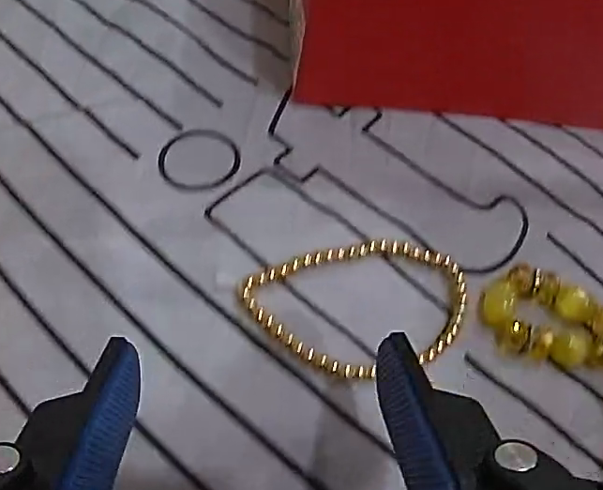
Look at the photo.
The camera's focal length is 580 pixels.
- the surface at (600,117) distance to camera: 21.0 cm
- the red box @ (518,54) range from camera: 18.2 cm
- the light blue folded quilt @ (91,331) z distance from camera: Can't see any light blue folded quilt
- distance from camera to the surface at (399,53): 18.1 cm
